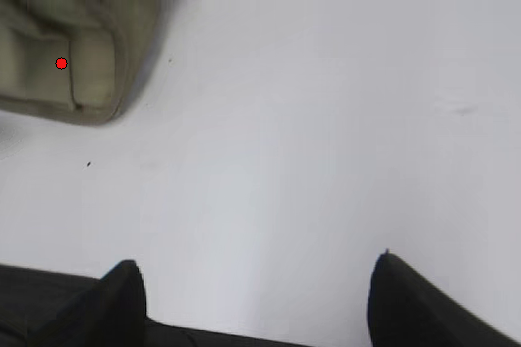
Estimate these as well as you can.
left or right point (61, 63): left
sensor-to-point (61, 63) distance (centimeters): 25.9
